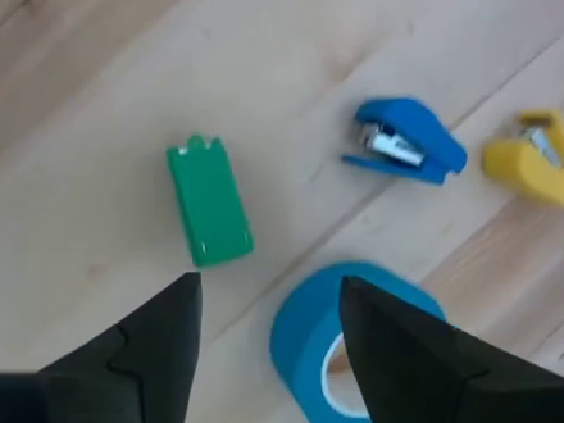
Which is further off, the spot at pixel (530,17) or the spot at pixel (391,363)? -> spot at pixel (530,17)
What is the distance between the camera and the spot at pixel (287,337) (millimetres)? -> 148
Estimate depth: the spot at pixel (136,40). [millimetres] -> 125
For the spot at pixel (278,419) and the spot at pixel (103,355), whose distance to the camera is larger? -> spot at pixel (278,419)
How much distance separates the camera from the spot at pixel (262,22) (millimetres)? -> 138
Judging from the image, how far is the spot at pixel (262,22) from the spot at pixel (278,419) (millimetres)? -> 152
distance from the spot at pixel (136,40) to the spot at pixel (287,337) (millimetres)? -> 110
